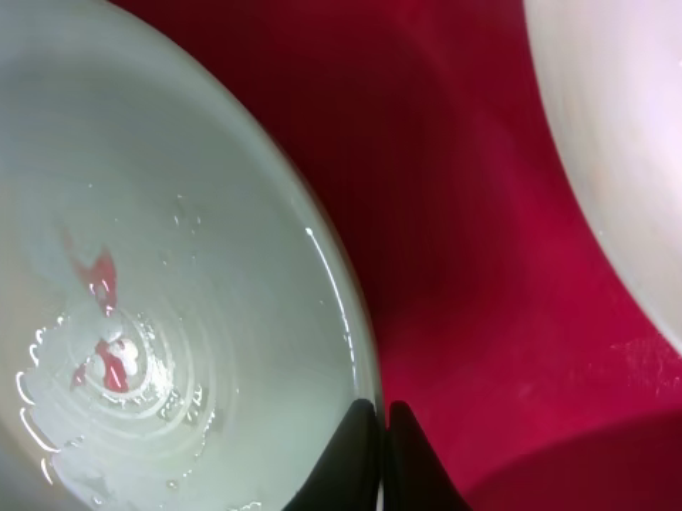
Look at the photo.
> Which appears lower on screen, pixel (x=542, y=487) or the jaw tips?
pixel (x=542, y=487)
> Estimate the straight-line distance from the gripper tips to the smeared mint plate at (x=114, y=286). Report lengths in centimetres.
8.2 centimetres
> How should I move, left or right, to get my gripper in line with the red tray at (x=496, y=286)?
right
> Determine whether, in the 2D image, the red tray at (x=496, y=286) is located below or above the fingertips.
above
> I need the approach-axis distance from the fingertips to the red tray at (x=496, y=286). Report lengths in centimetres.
1.1 centimetres
